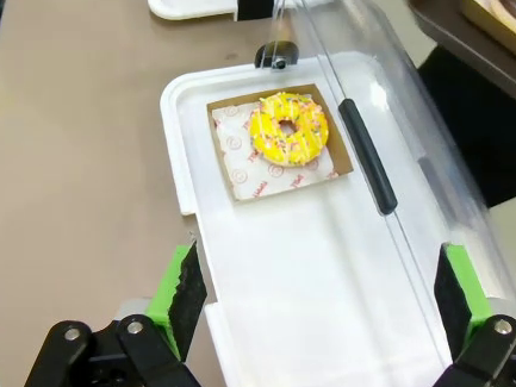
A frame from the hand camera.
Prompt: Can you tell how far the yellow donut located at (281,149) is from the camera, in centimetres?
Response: 49.1 centimetres from the camera.

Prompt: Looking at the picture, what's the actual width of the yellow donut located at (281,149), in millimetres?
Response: Around 93 millimetres, I'd say.

